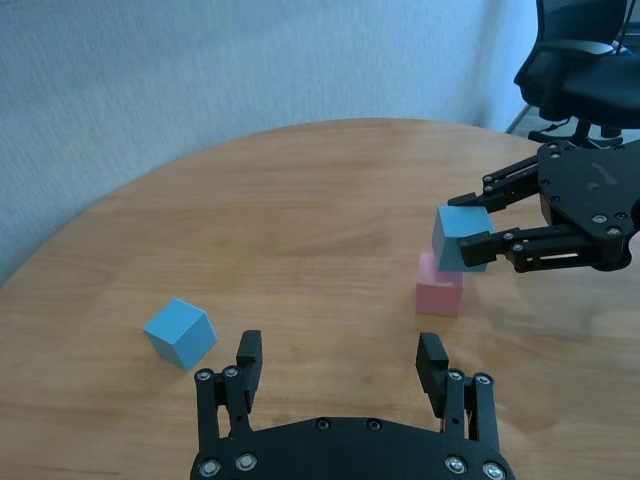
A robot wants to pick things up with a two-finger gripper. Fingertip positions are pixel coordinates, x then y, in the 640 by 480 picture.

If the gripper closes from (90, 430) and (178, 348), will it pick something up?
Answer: No

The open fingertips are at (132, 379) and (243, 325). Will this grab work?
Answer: Yes

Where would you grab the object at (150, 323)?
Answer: [[147, 380], [217, 310]]

